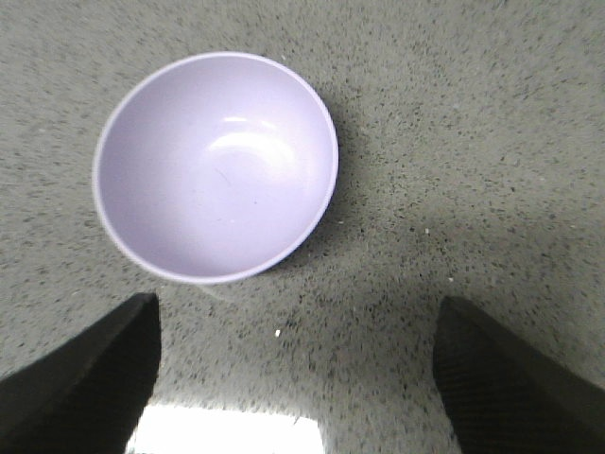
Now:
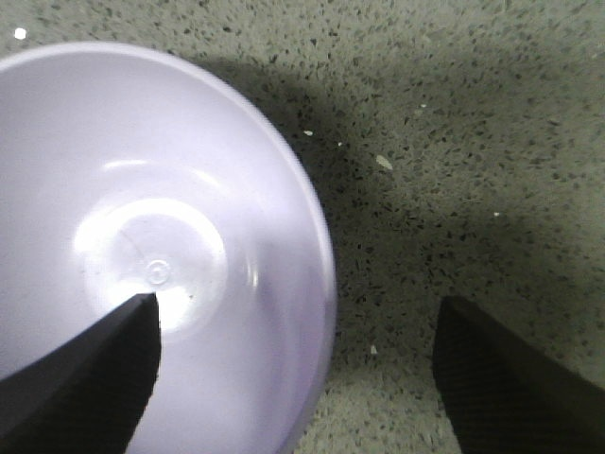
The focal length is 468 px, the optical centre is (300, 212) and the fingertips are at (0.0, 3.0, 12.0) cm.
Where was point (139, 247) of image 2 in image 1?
[228, 172]
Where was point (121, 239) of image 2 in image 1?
[217, 168]
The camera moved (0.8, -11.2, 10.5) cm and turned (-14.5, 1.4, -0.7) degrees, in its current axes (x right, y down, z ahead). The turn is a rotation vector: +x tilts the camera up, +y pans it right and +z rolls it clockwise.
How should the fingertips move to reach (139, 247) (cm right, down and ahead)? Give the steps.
Match in image 1: (228, 172)
Lens distortion: small
Without the rotation = (228, 172) rotated by (14.5, -1.4, 0.7) degrees = (213, 46)
Parallax in y = 46 − 247 = -201 px
Pixels from centre = 46 − 212 = -166 px
Depth = (focal length × move down − pixels from centre × move ahead) / parallax = (468 × (-11.2) − (-166) × 10.5) / (-201) = (-5241.6 − (-1743)) / (-201) = -3498.6 / (-201) = 17.4 cm
Right of the camera = (x − centre x) × depth / focal length = (139 − 300) × 17.4 / 468 = -6.0 cm
Down from the camera = (y − centre y) × depth / focal length = (247 − 212) × 17.4 / 468 = 1.3 cm
From the fingertips = (right, down, depth) − fingertips = (-6.0, 1.3, 17.4) − (0.0, 3.0, 12.0) = (-6.0, -1.7, 5.4) cm
Between the fingers? no
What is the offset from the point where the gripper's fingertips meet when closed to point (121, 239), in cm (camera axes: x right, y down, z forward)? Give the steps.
Match in image 1: (217, 168)
Lens distortion: small
Without the rotation = (217, 168) rotated by (14.5, -1.4, 0.7) degrees = (201, 41)
Parallax in y = 41 − 239 = -198 px
Pixels from centre = 41 − 212 = -171 px
Depth = (focal length × move down − pixels from centre × move ahead) / parallax = (468 × (-11.2) − (-171) × 10.5) / (-198) = (-5241.6 − (-1795.5)) / (-198) = -3446.1 / (-198) = 17.4 cm
Right of the camera = (x − centre x) × depth / focal length = (121 − 300) × 17.4 / 468 = -6.7 cm
Down from the camera = (y − centre y) × depth / focal length = (239 − 212) × 17.4 / 468 = 1.0 cm
From the fingertips = (right, down, depth) − fingertips = (-6.7, 1.0, 17.4) − (0.0, 3.0, 12.0) = (-6.7, -2.0, 5.4) cm
Between the fingers? no
